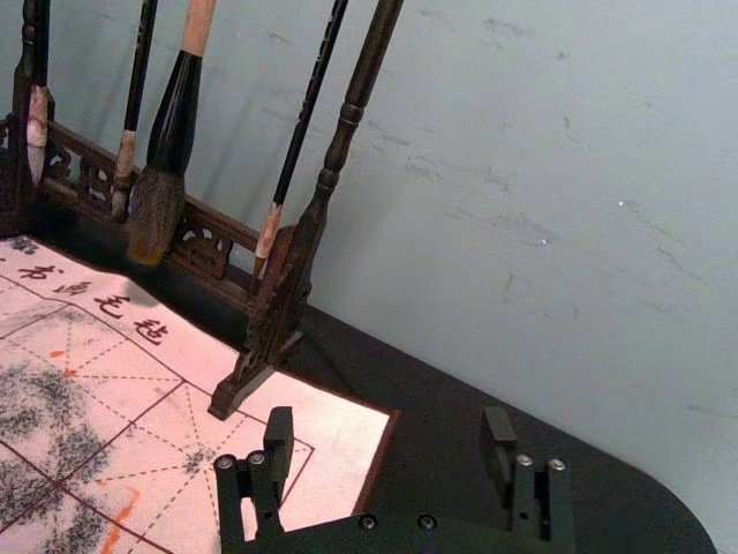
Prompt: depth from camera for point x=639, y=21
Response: Approx. 12.4 inches

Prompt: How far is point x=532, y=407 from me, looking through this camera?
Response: Approx. 16.6 inches

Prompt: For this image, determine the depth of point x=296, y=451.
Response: Approx. 11.4 inches

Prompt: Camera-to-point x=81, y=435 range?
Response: Approx. 9.7 inches

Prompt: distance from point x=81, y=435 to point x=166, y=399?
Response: Approx. 2.0 inches

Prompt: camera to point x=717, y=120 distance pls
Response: Approx. 12.6 inches

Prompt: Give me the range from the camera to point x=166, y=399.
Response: Approx. 11.4 inches

